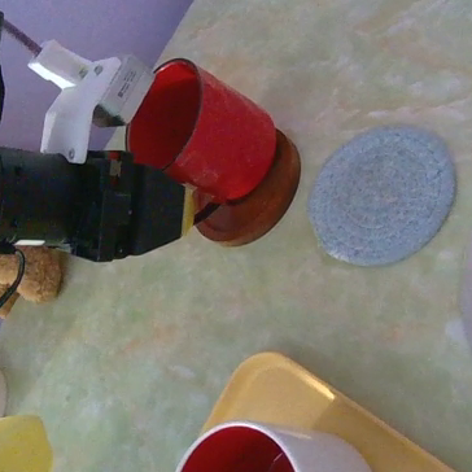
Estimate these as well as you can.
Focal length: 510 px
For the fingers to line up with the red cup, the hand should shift 5.5 cm to the left.
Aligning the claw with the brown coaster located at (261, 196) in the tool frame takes 2.5 cm to the left and 6.6 cm down.
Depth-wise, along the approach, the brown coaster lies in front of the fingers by 30.7 cm.
